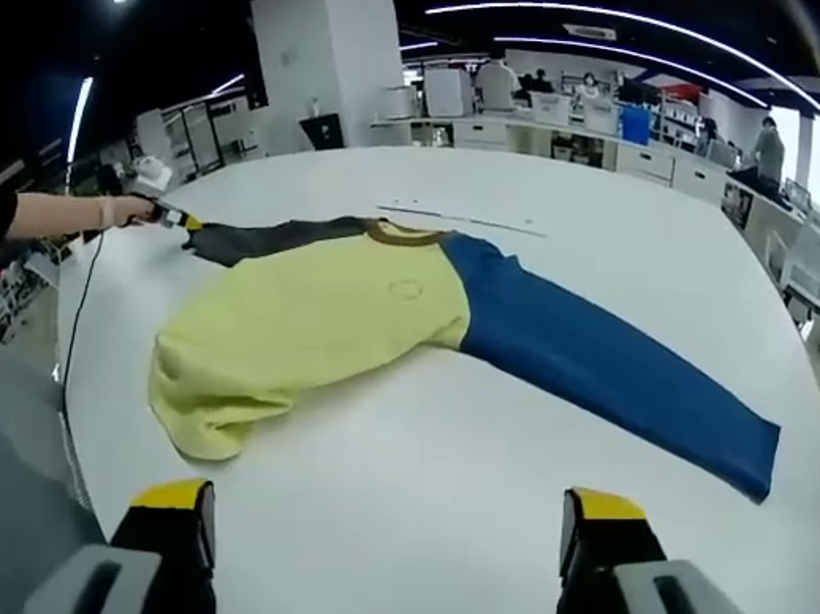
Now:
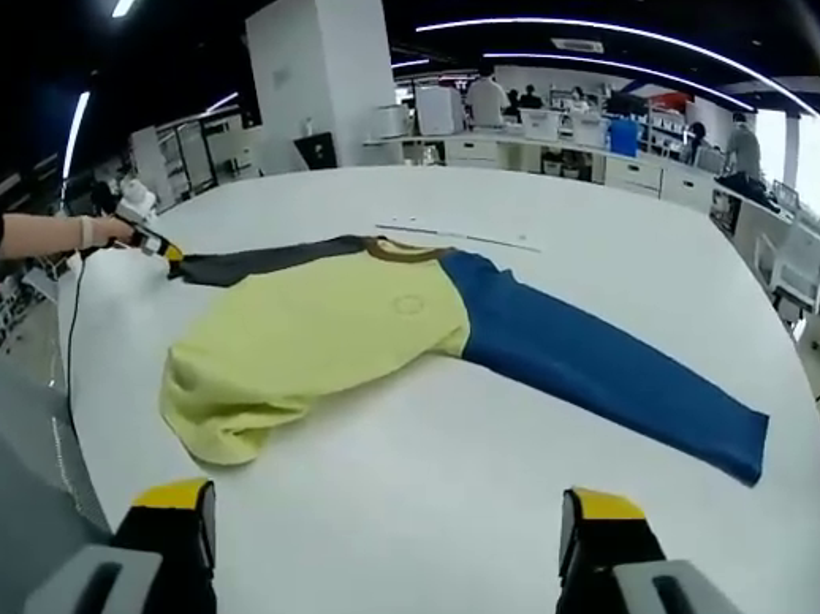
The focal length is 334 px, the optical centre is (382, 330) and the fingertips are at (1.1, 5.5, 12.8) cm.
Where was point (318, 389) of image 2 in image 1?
[308, 381]
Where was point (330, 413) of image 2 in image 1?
[320, 406]
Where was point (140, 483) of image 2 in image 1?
[138, 484]
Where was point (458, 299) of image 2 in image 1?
[458, 285]
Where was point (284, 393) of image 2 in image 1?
[270, 385]
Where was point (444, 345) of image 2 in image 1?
[441, 337]
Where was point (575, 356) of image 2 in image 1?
[579, 351]
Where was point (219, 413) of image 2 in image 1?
[203, 405]
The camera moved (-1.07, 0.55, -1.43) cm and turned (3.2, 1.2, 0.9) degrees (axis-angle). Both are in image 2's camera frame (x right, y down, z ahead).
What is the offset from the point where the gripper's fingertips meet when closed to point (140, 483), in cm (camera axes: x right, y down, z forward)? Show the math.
Same point in image 1: (138, 484)
Lens distortion: too large to triangulate
Depth by eye ~ 20.9 cm
Right of the camera ~ -21.0 cm
Down from the camera ~ 13.2 cm
From the fingertips = (right, down, depth) - fingertips = (-21.0, 13.2, 20.9) - (1.1, 5.5, 12.8) = (-22.1, 7.7, 8.1) cm
Would closing now pinch that exact spot? no
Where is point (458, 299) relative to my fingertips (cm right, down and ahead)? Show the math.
Same point in image 1: (458, 285)
Lens distortion: small
Without the rotation = (458, 285) rotated by (-3.2, -1.2, -0.9) degrees = (450, 303)
Disparity in x = 450 - 458 = -8 px, too small to triangulate
Depth by eye ~ 33.8 cm
Right of the camera = (x - centre x) * depth / focal length = (458 - 382) * 33.8 / 334 = 7.7 cm
Down from the camera = (y - centre y) * depth / focal length = (299 - 330) * 33.8 / 334 = -3.1 cm
From the fingertips = (right, down, depth) - fingertips = (7.7, -3.1, 33.8) - (1.1, 5.5, 12.8) = (6.6, -8.6, 21.0) cm
Would closing now pinch that exact spot? no
